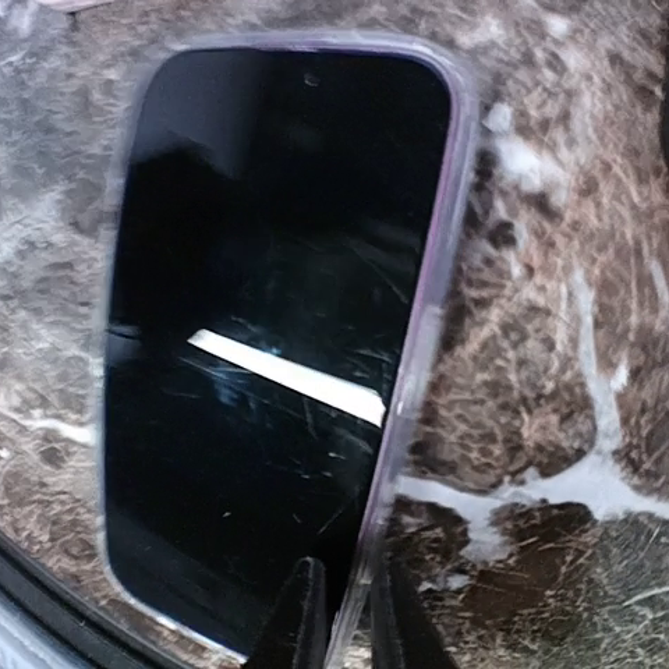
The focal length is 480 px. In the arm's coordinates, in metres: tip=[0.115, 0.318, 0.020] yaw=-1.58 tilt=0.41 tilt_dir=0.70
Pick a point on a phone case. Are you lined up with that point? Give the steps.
Phone case: pixel (425, 319)
Going straight down, the gripper lands at: (360, 553)
Offset right in the image ≈ 0.014 m
Offset up in the image ≈ 0.054 m
Image right, in the arm's axes = (cos(yaw), sin(yaw)) = (cos(-1.58), sin(-1.58)) = (-0.009, -1.000)
Image up, in the arm's axes = (-sin(yaw), cos(yaw)) = (1.000, -0.009)
Move = offset right × image right + offset up × image up = 0.014 × (-0.009, -1.000) + 0.054 × (1.000, -0.009) = (0.054, -0.014) m
Goal = tip + move = (0.115, 0.318) + (0.054, -0.014) = (0.169, 0.304) m
Distance to move = √(0.054² + (-0.014)²) = 0.056 m
Lined up (within 0.02 m)? 0.056 ≥ 0.02, so no
